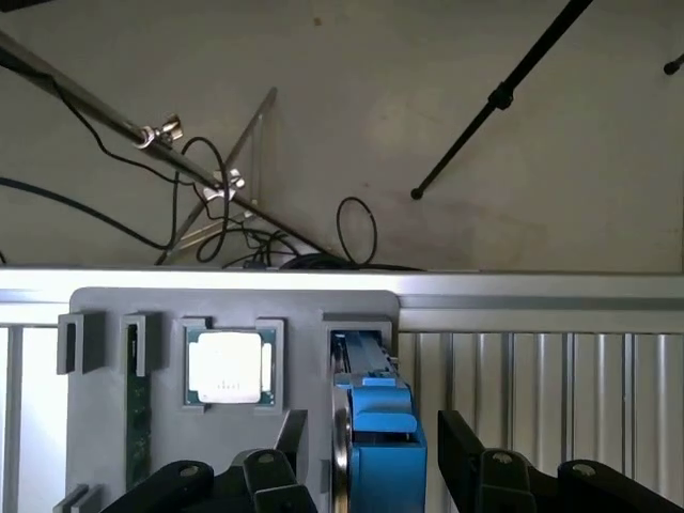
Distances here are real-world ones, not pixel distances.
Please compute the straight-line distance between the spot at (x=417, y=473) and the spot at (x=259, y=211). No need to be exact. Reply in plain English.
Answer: The spot at (x=417, y=473) and the spot at (x=259, y=211) are 773 millimeters apart.
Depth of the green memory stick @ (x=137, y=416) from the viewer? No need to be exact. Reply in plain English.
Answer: The photo places the green memory stick @ (x=137, y=416) at a depth of 245 millimeters.
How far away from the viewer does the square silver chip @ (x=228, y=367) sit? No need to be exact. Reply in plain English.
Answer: The photo places the square silver chip @ (x=228, y=367) at a depth of 249 millimeters.
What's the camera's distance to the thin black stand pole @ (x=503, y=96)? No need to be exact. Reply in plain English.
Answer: From where the picture was taken, the thin black stand pole @ (x=503, y=96) is about 658 millimeters away.
